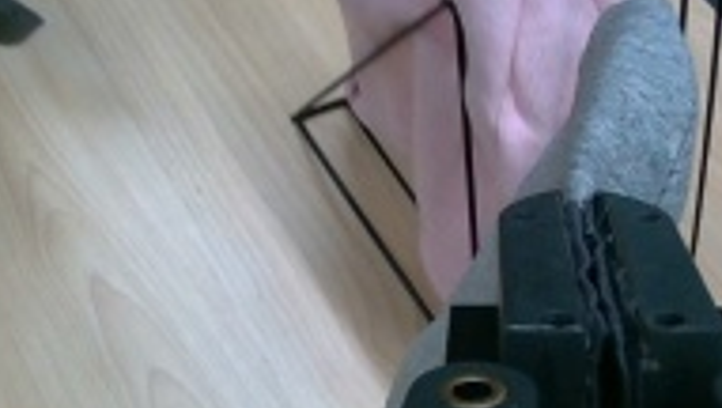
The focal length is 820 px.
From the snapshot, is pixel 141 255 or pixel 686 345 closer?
pixel 686 345

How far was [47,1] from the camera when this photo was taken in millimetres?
508

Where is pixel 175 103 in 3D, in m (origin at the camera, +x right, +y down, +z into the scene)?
(-0.099, -0.055, 0.479)

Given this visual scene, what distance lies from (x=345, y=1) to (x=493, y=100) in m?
0.10

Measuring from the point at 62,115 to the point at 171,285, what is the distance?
11.7 centimetres

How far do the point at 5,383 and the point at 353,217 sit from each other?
178 mm

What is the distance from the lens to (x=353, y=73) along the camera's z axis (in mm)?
408

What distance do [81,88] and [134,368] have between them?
0.547 feet

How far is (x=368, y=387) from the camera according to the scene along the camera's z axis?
0.40 m

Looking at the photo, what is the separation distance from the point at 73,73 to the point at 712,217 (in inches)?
14.99

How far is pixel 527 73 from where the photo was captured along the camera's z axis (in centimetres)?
27.9

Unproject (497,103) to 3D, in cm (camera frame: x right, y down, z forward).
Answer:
(4.8, -3.5, 28.4)

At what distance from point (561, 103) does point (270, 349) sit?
0.20 m

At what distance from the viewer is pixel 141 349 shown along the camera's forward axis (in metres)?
0.40

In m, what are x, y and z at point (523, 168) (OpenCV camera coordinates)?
(0.058, -0.013, 0.288)

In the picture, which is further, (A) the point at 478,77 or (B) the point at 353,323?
(B) the point at 353,323

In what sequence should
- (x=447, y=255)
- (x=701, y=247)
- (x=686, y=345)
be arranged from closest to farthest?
(x=686, y=345)
(x=447, y=255)
(x=701, y=247)

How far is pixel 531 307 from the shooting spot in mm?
84

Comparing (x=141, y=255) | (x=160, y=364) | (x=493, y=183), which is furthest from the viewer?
(x=141, y=255)

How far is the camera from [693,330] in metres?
0.08

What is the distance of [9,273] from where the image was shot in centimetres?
41.5

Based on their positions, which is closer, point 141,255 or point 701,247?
point 141,255

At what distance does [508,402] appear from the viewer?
0.07 m
